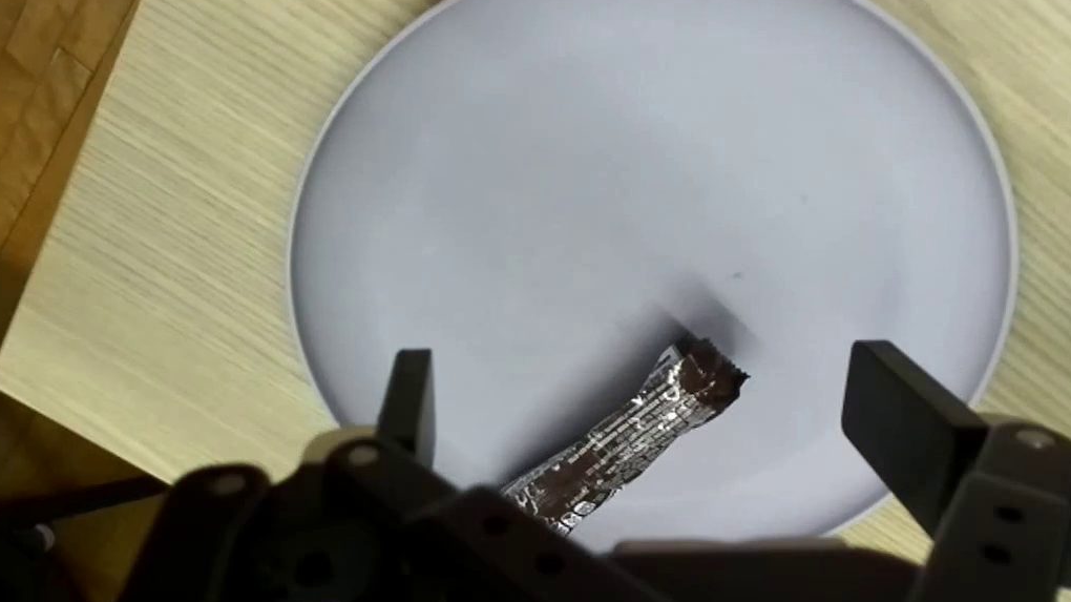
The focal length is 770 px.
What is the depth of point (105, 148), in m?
0.301
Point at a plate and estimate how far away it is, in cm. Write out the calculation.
Pixel: (551, 181)
Edges: (345, 95), (981, 390)
Apparent span = sqrt((981 - 345)**2 + (390 - 95)**2) = 701 px
Physical span ~ 26.3 cm
Depth = focal length * physical span / apparent span = 770 * 26.3 / 701 = 28.9 cm
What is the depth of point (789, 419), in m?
0.314
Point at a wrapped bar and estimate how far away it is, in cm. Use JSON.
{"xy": [616, 450], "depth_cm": 30.0}
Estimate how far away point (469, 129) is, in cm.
27.6
